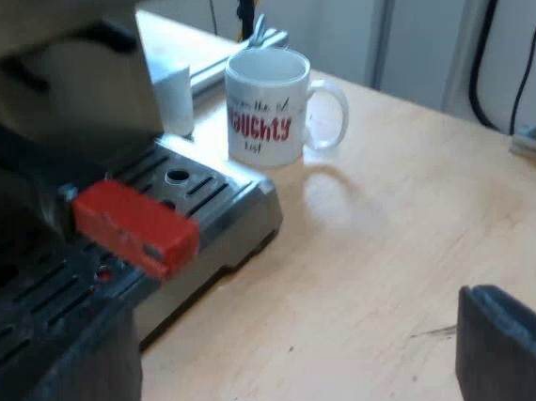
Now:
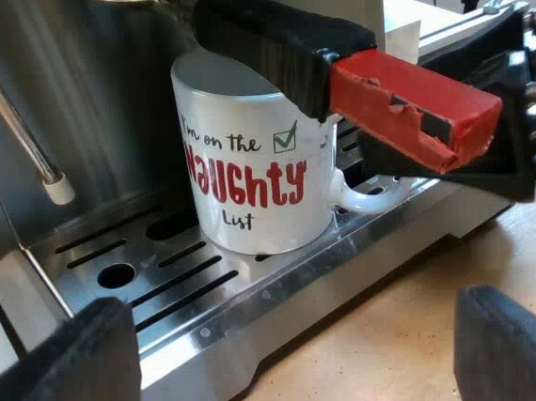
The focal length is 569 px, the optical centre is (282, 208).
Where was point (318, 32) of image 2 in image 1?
[60, 170]
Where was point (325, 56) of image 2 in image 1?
[66, 192]
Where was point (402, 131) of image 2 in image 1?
[130, 252]
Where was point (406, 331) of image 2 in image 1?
[196, 355]
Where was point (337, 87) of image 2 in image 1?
[79, 216]
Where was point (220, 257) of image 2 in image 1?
[14, 328]
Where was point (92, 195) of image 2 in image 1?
out of view
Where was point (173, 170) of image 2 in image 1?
out of view
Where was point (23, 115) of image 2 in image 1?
out of view
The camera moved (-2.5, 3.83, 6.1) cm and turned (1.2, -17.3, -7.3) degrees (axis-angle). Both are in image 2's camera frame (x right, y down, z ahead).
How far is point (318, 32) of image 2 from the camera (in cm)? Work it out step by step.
Match in image 1: (60, 170)
Lens distortion: small
With the camera's turn undone = (60, 170) rotated by (-1.2, 17.3, 7.3) degrees = (247, 169)
Shift in y = 169 - 32 = 137 px
Pixels from centre = 169 - 208 = -39 px
Depth = (focal length × move down - pixels from centre × move ahead) / shift = (569 × 3.83 - (-39) × 6.1) / 137 = (2179.27 - (-237.9)) / 137 = 2417.17 / 137 = 17.6 cm
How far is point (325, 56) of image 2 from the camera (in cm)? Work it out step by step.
Match in image 1: (66, 192)
Lens distortion: small
With the camera's turn undone = (66, 192) rotated by (-1.2, 17.3, 7.3) degrees = (250, 190)
Shift in y = 190 - 56 = 134 px
Pixels from centre = 190 - 208 = -18 px
Depth = (focal length × move down - pixels from centre × move ahead) / shift = (569 × 3.83 - (-18) × 6.1) / 134 = (2179.27 - (-109.8)) / 134 = 2289.07 / 134 = 17.1 cm
